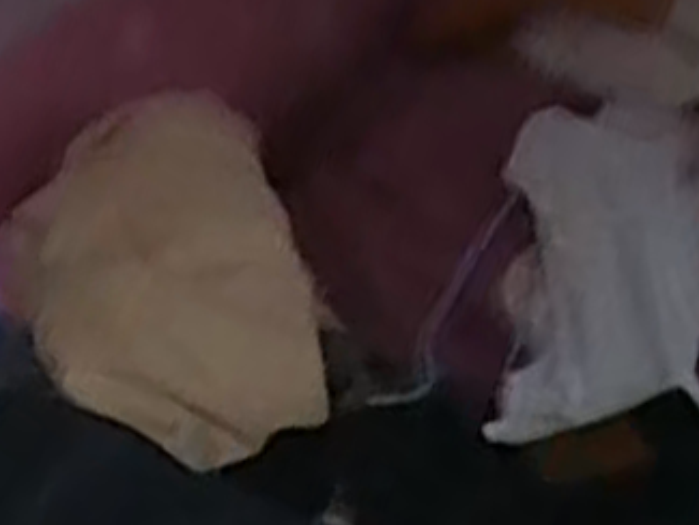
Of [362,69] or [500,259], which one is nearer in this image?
[500,259]

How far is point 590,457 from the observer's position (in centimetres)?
92.2

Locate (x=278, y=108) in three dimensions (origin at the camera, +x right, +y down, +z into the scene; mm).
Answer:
(-58, -126, 1373)

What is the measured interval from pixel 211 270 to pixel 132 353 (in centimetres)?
12.9

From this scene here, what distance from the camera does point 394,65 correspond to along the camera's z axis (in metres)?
1.24

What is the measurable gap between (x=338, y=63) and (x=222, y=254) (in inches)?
14.27

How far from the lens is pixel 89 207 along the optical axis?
3.269 ft

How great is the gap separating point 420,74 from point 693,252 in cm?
30.0

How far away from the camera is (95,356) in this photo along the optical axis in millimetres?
879

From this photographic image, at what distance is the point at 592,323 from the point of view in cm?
101.1

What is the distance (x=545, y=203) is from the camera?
3.355ft

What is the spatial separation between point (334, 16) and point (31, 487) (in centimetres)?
78.4

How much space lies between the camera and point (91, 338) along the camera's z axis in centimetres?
87.9

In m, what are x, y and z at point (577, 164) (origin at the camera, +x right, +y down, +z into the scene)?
(0.135, -0.058, 1.021)

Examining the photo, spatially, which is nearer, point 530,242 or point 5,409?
point 5,409

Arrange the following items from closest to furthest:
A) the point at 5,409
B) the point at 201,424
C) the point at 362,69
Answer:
the point at 5,409
the point at 201,424
the point at 362,69

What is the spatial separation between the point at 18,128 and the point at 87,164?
1.750ft

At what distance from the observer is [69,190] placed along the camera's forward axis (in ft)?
3.26

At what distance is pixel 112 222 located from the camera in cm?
99.6

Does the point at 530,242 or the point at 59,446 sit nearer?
the point at 59,446

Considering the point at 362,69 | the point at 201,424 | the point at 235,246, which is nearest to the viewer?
the point at 201,424

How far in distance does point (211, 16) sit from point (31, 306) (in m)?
0.41

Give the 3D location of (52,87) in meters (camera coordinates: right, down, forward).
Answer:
(-0.260, -0.154, 1.456)
